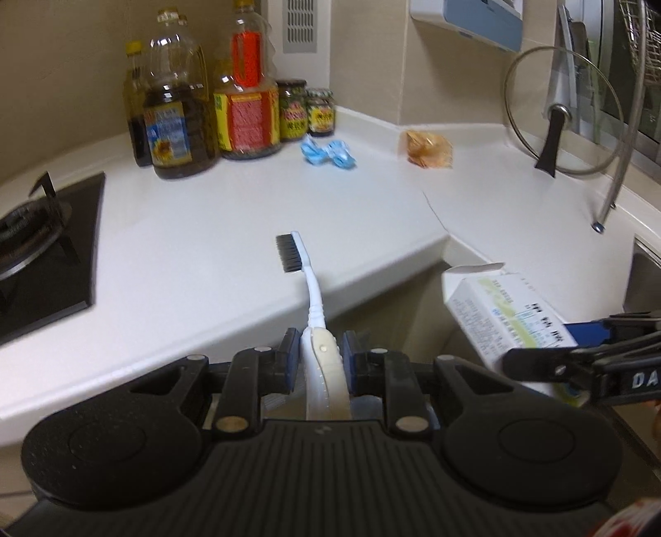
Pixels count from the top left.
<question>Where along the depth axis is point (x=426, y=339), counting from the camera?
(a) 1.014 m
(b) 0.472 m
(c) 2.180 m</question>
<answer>b</answer>
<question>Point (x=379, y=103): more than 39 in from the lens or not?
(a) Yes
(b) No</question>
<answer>b</answer>
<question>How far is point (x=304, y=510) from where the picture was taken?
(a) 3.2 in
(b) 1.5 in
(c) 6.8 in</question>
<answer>b</answer>
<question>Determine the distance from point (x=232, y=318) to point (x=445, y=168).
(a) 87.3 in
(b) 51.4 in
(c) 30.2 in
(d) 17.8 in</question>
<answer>d</answer>
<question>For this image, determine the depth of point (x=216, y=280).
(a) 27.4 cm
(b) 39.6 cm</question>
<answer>a</answer>
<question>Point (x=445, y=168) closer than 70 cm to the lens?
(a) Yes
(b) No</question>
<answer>a</answer>
